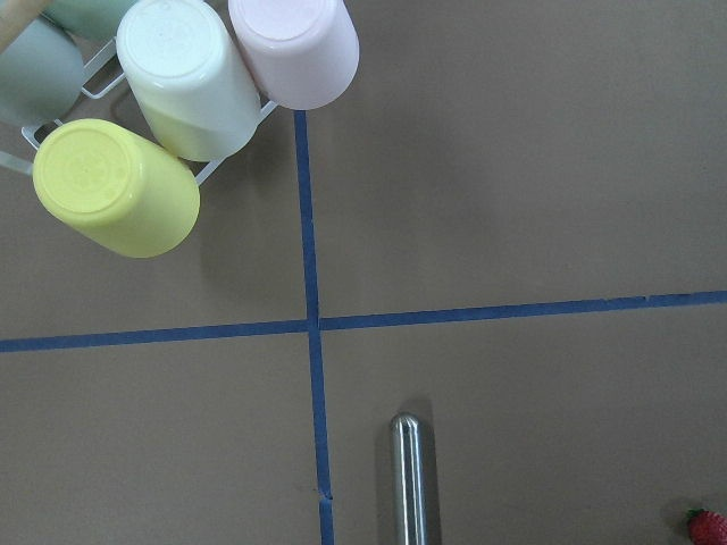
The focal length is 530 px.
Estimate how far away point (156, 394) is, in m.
0.420
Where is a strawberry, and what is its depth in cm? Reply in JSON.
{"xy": [708, 527], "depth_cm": 39.2}
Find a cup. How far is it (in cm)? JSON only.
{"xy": [105, 181], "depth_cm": 26.9}
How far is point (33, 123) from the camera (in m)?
0.357
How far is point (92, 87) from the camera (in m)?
0.426
